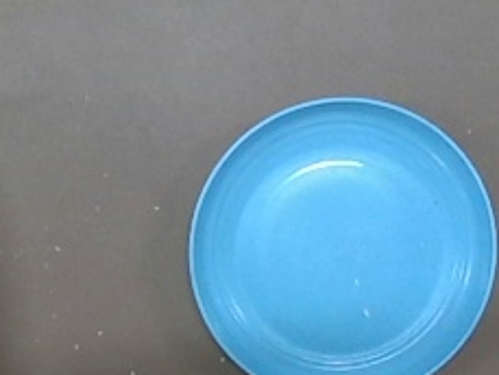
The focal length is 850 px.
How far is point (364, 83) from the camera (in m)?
0.551
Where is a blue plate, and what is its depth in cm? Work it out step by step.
Pixel: (343, 230)
Edge pixels: (190, 250), (495, 250)
Size in the image = 495 - 190 = 305 px
Actual size ≈ 19.8 cm
Distance from the camera = focal length × actual size / size in the image = 850 × 19.8 / 305 = 55.2 cm
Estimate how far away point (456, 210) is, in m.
0.551
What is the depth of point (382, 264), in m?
0.563
